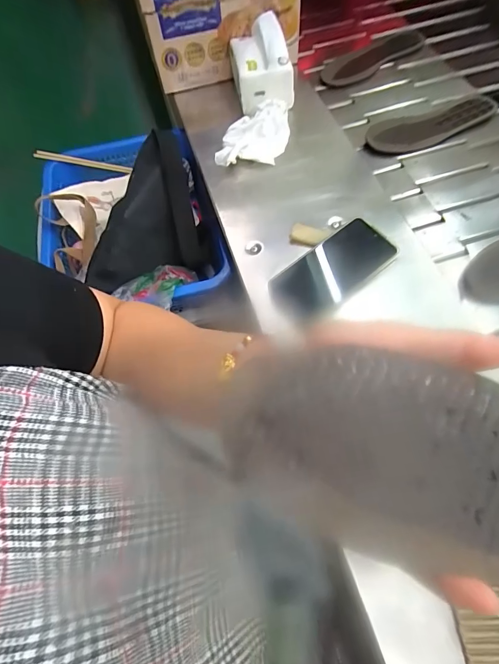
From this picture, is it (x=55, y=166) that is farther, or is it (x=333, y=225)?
(x=55, y=166)

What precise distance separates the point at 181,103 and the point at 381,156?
0.409 meters

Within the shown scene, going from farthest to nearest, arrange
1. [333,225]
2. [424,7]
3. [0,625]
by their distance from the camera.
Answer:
[424,7], [333,225], [0,625]

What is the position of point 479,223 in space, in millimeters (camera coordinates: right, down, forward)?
(354, -168, 549)

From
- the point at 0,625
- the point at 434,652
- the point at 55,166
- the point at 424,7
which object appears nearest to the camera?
the point at 0,625

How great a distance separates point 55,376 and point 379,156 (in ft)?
2.179

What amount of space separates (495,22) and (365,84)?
0.358m

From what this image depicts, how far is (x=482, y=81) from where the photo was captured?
733mm

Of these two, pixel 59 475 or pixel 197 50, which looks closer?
pixel 59 475

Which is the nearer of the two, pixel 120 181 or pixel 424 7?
pixel 120 181

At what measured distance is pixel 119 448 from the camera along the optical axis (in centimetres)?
17.8

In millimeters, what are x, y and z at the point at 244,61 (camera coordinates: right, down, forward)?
(-9, -455, 599)

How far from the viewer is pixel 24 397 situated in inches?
5.93

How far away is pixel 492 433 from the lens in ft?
0.486

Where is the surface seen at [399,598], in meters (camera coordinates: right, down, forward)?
(0.132, 0.233, 0.312)

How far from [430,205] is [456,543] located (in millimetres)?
567

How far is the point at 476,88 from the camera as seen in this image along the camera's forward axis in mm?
718

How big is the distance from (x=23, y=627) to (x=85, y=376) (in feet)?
0.328

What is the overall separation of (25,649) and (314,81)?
0.969 metres

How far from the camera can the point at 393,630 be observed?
0.307 meters

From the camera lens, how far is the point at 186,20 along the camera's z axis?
2.011ft

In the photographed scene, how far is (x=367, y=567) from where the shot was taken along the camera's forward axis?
1.066 feet

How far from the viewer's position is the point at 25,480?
0.471ft
